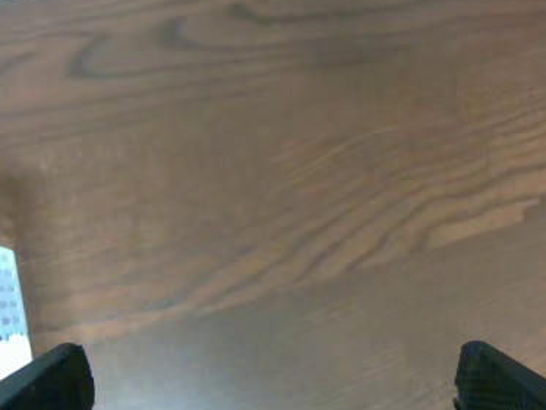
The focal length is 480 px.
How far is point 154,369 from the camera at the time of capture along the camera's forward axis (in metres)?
0.417

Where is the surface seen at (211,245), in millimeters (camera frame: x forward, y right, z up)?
(438, -57, -37)

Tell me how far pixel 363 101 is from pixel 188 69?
176 mm

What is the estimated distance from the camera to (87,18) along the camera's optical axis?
0.472 meters

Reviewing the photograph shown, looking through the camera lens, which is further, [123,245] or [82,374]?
[123,245]

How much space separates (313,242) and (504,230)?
18.2 centimetres

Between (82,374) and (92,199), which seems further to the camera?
(92,199)

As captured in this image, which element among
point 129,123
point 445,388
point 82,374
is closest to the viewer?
point 82,374

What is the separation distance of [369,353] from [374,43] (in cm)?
30.2

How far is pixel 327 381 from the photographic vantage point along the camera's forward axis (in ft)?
1.382

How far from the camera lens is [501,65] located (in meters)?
0.483

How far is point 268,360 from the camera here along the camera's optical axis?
1.385 feet

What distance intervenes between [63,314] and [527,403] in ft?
1.385

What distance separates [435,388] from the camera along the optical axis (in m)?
0.424

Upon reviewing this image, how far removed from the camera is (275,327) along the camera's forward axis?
42.8cm

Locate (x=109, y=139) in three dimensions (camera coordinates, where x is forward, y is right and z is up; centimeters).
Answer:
(45.1, -15.7, 6.2)

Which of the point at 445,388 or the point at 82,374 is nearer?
the point at 82,374

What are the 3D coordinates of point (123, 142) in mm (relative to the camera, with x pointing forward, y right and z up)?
(451, -143, 59)

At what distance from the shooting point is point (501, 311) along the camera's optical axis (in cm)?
43.9

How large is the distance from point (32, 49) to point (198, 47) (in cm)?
16.3

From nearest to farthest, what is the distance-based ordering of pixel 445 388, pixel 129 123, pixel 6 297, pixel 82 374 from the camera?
pixel 82 374, pixel 6 297, pixel 445 388, pixel 129 123

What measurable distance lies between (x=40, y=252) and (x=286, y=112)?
26.5 cm

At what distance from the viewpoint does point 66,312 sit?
1.383 feet
